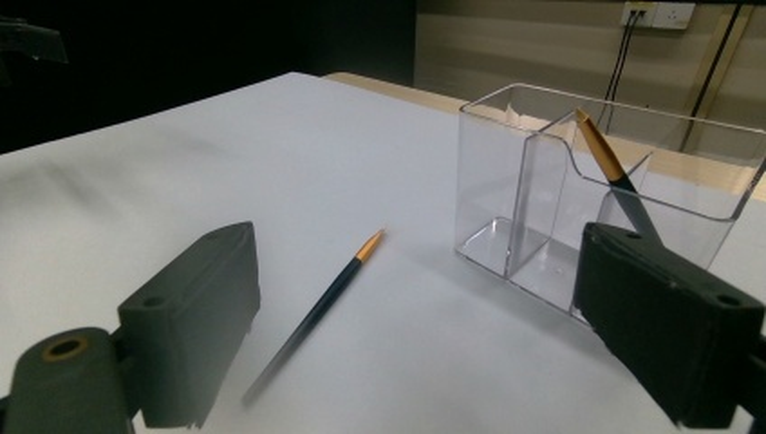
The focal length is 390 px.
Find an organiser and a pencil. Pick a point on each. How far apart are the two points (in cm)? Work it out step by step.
Organiser: at (535, 190), depth ≈ 19.8 cm
Pencil: at (362, 255), depth ≈ 26.1 cm
Difference across the image ≈ 9.9 cm
Depth difference = 26.1 - 19.8 = 6.3 cm
Distance = √(difference across the image² + depth difference²) = √(9.9² + 6.3²) = 11.7 cm
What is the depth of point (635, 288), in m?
0.078
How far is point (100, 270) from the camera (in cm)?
27.6
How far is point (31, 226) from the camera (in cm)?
32.8
